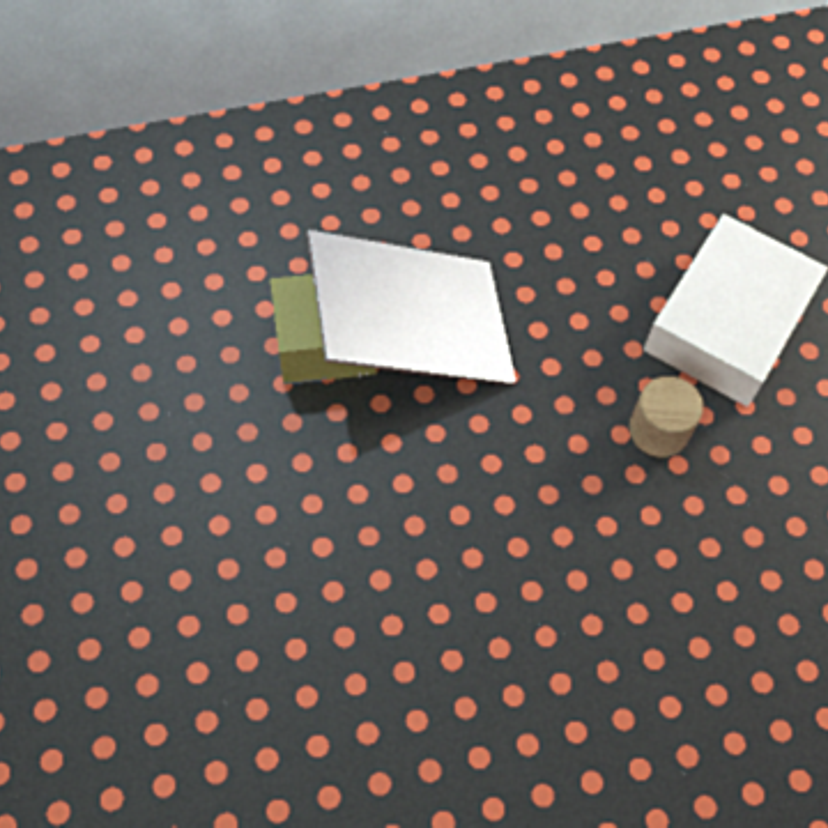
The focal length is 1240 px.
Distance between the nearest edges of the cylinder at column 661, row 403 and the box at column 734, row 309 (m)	0.038
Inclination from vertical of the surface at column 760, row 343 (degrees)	90
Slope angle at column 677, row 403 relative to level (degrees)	0
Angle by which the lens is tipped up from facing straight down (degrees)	27
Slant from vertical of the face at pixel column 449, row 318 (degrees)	64
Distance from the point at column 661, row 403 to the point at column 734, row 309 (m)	0.126
